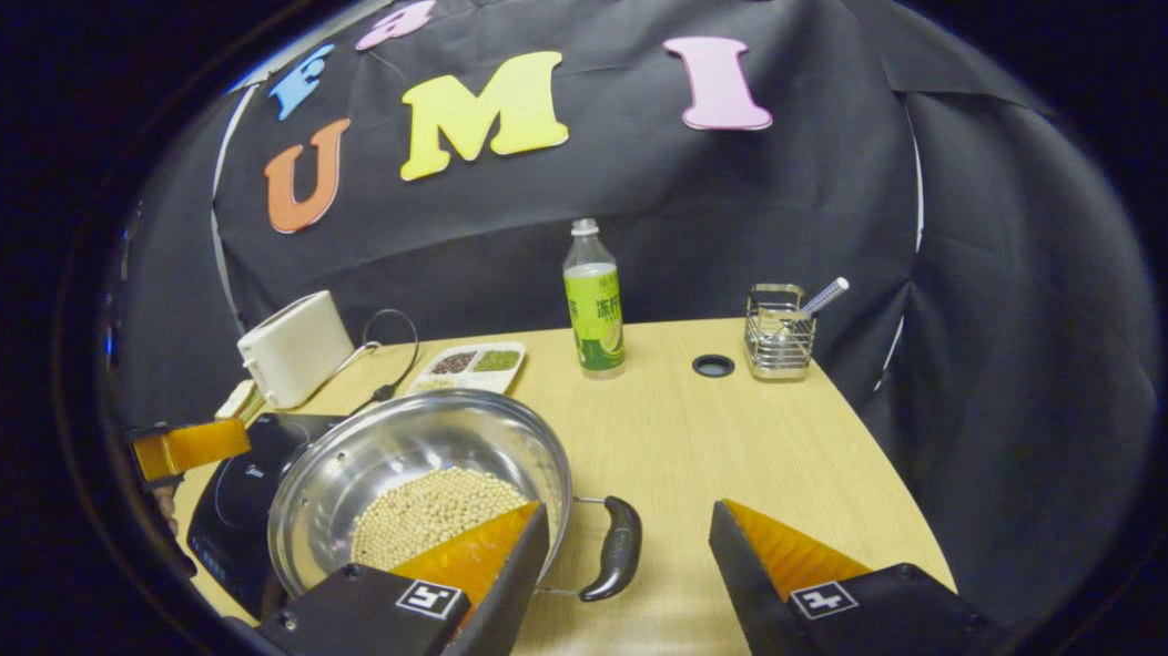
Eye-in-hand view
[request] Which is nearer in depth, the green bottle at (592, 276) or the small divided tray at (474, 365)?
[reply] the green bottle
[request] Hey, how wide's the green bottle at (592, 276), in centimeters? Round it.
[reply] 6 centimeters
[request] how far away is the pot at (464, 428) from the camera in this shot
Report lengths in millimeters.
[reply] 314 millimeters
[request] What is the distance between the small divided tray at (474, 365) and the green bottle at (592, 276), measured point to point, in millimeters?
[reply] 244 millimeters
